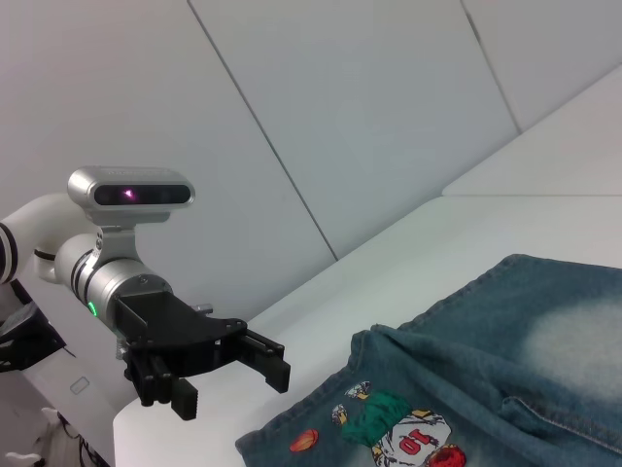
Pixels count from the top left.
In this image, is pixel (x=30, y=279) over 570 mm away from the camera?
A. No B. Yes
B. Yes
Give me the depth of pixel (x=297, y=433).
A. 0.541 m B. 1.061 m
A. 0.541 m
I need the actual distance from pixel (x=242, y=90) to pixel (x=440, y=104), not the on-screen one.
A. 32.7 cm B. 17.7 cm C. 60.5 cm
A. 32.7 cm
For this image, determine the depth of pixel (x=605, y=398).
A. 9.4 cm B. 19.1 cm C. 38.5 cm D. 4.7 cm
C. 38.5 cm
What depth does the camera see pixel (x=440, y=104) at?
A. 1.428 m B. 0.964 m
B. 0.964 m
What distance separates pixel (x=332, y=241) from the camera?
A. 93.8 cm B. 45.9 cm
A. 93.8 cm
